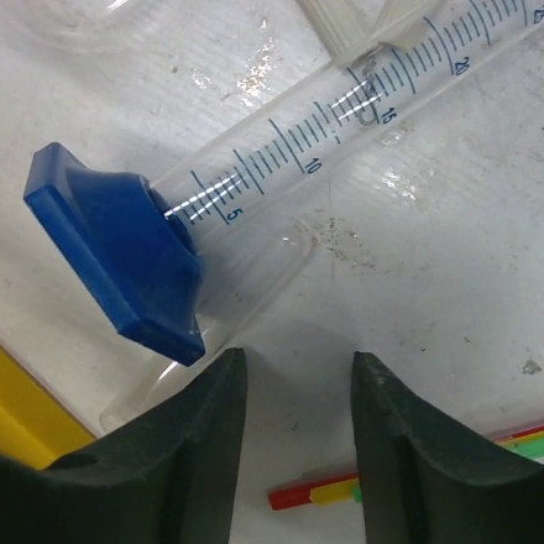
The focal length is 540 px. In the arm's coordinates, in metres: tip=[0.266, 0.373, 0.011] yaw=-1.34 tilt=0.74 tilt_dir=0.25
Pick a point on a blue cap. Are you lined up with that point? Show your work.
Blue cap: at (129, 251)
Where the gripper would land, going straight down: (298, 358)
Error right in the image: about -0.032 m
Error up in the image: about 0.032 m
Image right, in the arm's axes = (cos(yaw), sin(yaw)) = (cos(-1.34), sin(-1.34)) = (0.229, -0.973)
Image up, in the arm's axes = (-sin(yaw), cos(yaw)) = (0.973, 0.229)
Move = error right * image right + error up * image up = -0.032 * (0.229, -0.973) + 0.032 * (0.973, 0.229) = (0.024, 0.038) m
Target = tip + move = (0.266, 0.373) + (0.024, 0.038) = (0.290, 0.411) m
Length of the move = sqrt(0.024^2 + 0.038^2) = 0.045 m
Lined up (within 0.02 m)? 0.045 >= 0.02, so no
